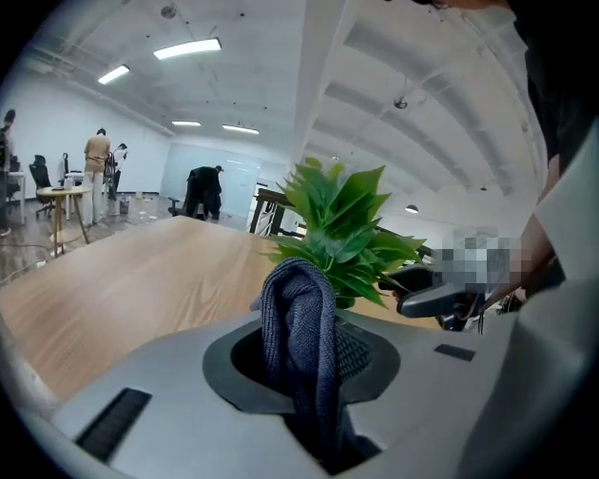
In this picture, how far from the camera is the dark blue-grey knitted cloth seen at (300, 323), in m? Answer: 0.09 meters
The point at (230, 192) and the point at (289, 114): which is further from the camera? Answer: the point at (230, 192)
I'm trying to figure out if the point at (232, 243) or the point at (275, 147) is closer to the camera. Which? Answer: the point at (232, 243)
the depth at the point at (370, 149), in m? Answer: 3.73 meters
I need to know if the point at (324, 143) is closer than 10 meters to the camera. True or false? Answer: true
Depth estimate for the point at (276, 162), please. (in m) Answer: 4.75 meters
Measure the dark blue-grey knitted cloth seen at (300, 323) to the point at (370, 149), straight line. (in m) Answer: 5.08 meters
